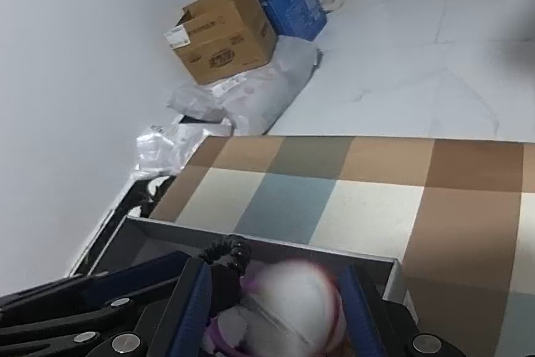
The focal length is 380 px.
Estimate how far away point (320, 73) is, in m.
1.17
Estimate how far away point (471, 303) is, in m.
0.17
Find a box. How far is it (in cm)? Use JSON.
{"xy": [223, 35], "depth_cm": 103.0}
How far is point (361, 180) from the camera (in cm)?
25.4
